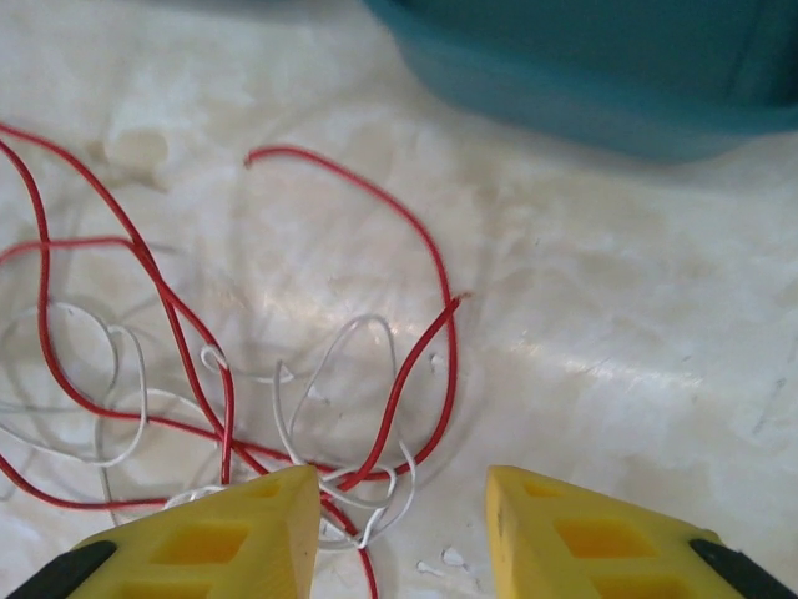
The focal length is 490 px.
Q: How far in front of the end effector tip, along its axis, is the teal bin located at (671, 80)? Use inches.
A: about 4.9 in
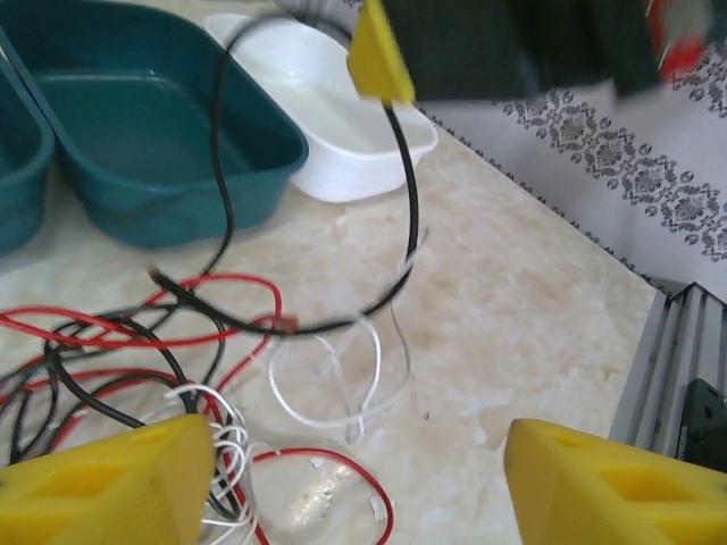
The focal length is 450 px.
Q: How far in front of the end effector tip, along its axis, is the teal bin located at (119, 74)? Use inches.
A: about 15.1 in
